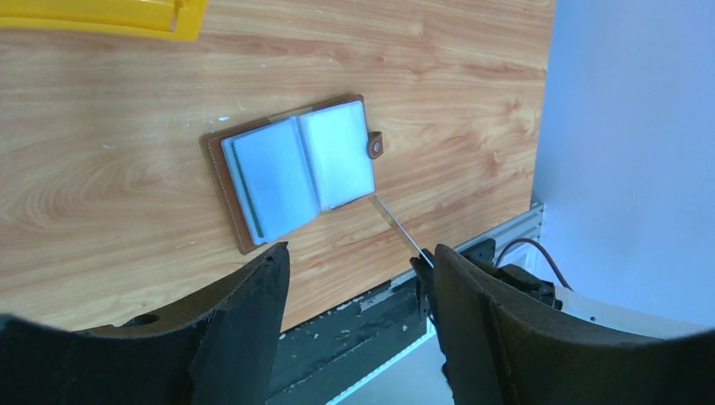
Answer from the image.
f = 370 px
Prompt: Suppose the brown stitched cover near <212, 139> gets nudged to the left in the picture; would it end up more centred?
1. no
2. yes
Response: 1

Prompt: Does the right side of the frame lie nearer to the yellow bin near <157, 18> than the left side does?
1. no
2. yes
Response: 1

